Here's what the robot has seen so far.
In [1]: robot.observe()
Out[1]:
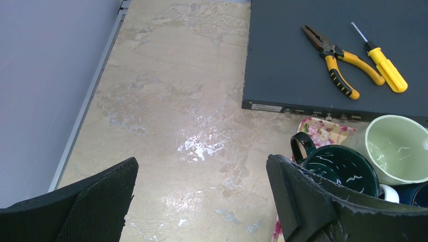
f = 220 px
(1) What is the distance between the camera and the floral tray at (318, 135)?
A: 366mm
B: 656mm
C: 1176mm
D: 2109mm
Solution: A
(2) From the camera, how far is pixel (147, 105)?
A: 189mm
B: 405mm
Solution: B
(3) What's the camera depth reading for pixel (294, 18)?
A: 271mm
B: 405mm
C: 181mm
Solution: B
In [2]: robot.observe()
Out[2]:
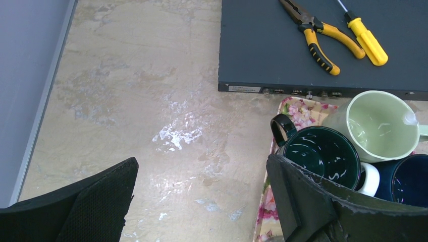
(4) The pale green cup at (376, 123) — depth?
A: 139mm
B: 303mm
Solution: B
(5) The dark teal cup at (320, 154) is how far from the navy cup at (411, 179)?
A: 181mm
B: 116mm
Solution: B
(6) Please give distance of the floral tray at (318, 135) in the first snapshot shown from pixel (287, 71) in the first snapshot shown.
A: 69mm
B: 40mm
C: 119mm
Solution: C
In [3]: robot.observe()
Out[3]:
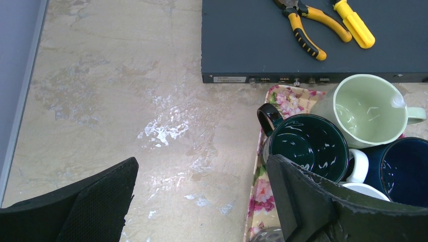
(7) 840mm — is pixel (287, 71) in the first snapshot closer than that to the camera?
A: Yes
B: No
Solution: A
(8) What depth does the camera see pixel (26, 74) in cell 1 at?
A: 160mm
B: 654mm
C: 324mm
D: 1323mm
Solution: C
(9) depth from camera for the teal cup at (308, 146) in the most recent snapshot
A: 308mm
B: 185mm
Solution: A
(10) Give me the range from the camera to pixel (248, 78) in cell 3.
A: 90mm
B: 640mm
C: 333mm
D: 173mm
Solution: C
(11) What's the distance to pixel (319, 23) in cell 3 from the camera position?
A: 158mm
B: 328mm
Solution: B
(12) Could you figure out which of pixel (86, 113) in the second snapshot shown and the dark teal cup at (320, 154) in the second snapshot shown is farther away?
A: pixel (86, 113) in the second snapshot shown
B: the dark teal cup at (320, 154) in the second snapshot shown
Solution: A
